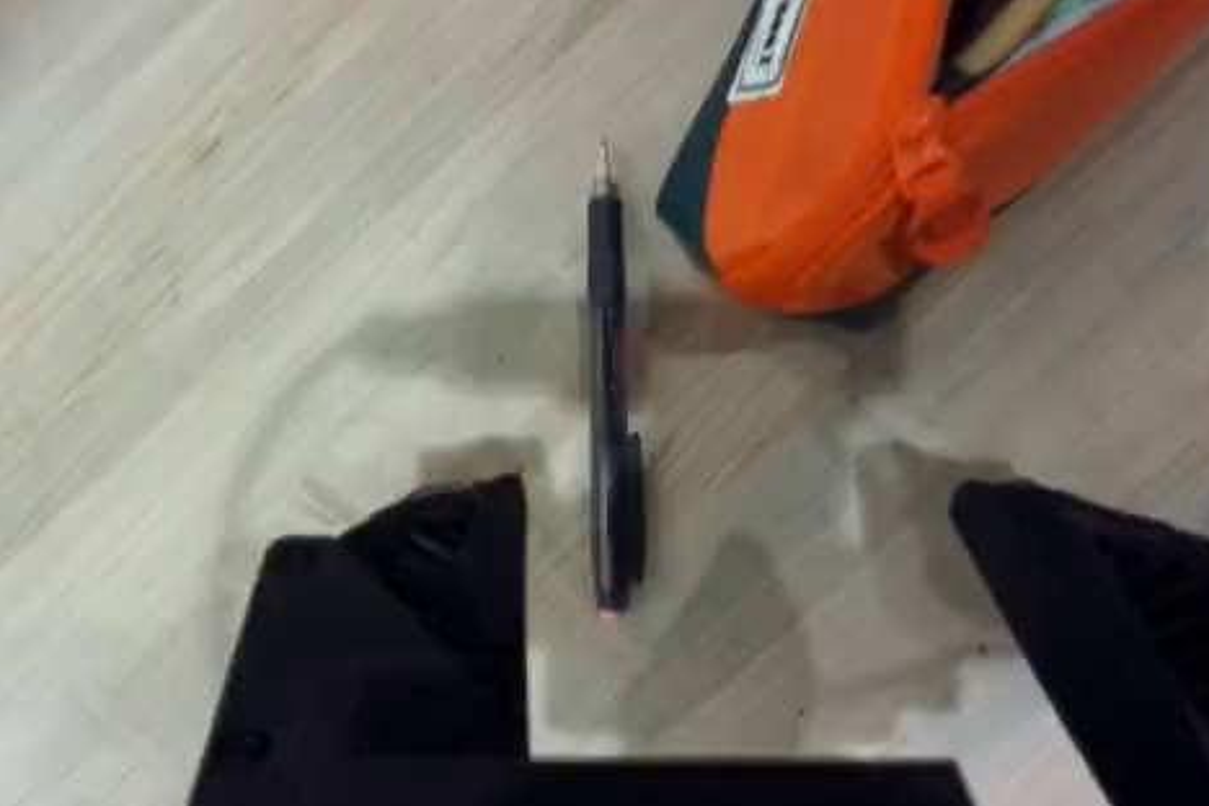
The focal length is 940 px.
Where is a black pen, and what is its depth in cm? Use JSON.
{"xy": [618, 450], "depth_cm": 28.8}
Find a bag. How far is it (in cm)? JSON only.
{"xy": [864, 140], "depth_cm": 20.9}
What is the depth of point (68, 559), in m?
0.31
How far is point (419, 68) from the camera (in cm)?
30.1
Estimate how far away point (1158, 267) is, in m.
0.28
